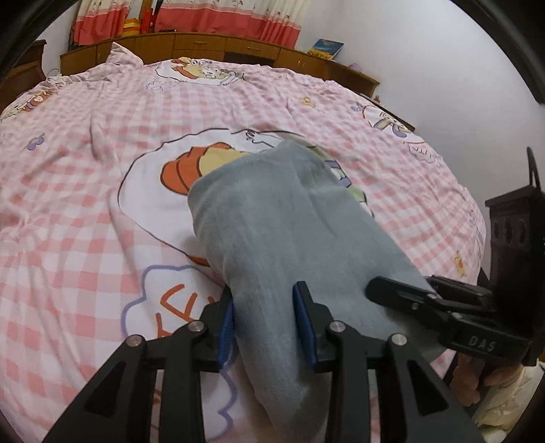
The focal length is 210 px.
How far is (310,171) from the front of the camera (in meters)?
0.170

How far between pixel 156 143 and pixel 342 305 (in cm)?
31.4

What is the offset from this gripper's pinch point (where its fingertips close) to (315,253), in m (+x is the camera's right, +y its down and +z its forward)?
(0.035, -0.021, 0.006)

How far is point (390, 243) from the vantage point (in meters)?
0.161

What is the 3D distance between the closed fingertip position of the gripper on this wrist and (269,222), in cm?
4.2

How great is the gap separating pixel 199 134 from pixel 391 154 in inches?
19.14

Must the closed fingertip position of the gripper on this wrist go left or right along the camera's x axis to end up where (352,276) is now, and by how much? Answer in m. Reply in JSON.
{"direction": "right", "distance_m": 0.064}

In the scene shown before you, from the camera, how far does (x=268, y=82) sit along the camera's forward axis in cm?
50.4

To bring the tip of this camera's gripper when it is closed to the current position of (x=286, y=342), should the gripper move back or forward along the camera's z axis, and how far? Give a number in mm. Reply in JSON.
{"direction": "back", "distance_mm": 37}

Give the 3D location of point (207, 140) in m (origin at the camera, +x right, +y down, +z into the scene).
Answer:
(-0.087, -0.144, 0.293)

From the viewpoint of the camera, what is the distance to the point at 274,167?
149 mm

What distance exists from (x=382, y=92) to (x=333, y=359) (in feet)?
8.007

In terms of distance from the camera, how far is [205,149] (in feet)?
0.837

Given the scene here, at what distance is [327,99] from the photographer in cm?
56.7

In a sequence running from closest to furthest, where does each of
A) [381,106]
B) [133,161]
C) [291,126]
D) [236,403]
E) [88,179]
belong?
1. [236,403]
2. [88,179]
3. [133,161]
4. [291,126]
5. [381,106]

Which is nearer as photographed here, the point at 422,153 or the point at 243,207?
the point at 243,207

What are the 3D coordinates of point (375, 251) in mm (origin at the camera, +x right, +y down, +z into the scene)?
(91, 15, 153)

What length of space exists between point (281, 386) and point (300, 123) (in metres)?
0.453

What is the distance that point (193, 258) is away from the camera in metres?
0.151

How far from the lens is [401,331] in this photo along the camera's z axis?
11.5 cm

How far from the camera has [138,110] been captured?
11.21 inches

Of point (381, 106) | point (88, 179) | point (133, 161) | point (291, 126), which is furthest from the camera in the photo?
point (381, 106)

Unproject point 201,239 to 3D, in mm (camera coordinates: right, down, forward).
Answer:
(-37, 4, 121)

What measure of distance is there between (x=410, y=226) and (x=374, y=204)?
0.079 meters

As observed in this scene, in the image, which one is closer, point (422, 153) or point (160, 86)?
point (160, 86)

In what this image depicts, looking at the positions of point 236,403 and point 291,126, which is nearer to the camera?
point 236,403
